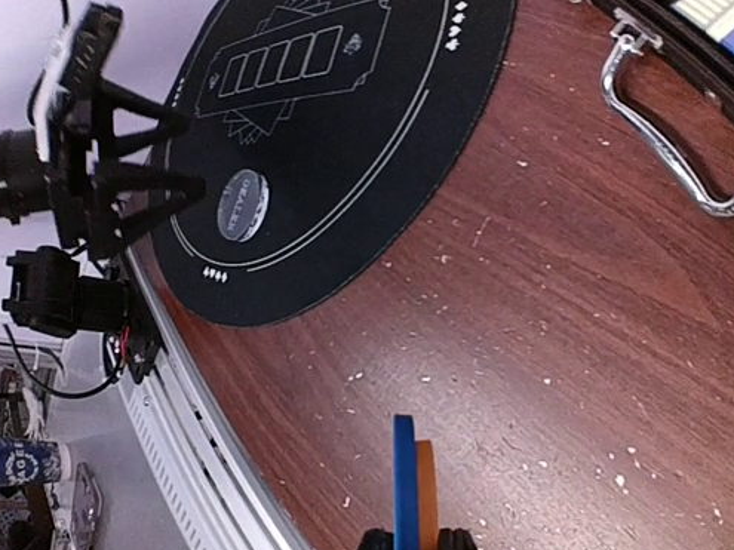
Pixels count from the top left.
From the camera's point of view, which is nearer: the surface at 303,218 or the surface at 639,114?
The surface at 639,114
distance camera the surface at 481,143
In cm, please.
About 28cm
Between the surface at 312,91 and the surface at 487,537, what's closest to the camera?
The surface at 487,537
